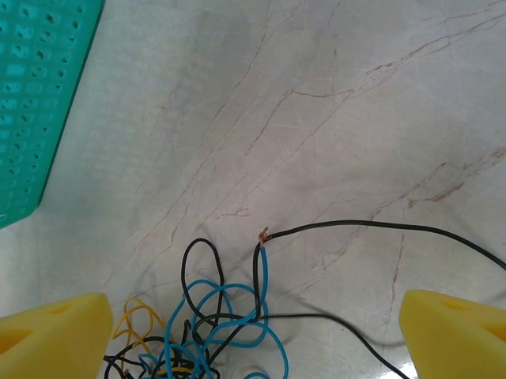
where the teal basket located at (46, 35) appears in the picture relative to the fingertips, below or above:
above
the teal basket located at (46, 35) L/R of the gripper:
left
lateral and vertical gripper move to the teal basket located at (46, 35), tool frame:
left: 114 millimetres, then up: 75 millimetres
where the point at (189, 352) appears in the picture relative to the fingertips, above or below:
below
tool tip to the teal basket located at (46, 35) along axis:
122 millimetres
